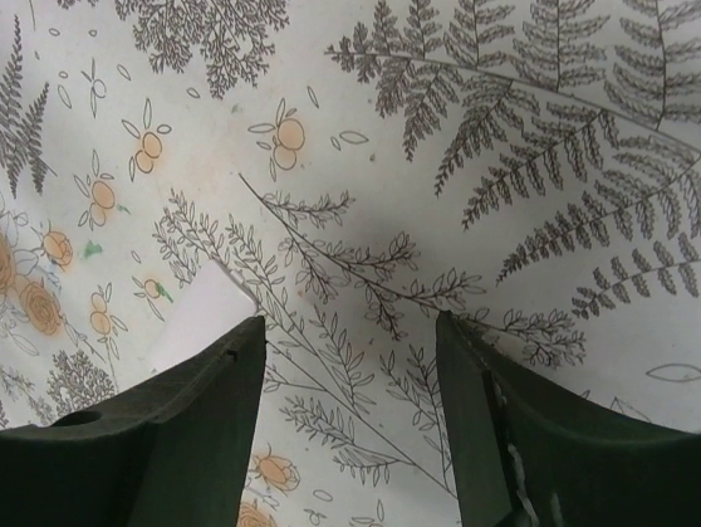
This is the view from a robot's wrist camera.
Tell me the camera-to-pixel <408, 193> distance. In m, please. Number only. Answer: 0.145
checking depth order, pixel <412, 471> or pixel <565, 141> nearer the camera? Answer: pixel <565, 141>
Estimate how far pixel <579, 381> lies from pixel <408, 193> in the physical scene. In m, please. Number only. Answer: 0.073
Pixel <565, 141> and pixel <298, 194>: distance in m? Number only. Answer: 0.081
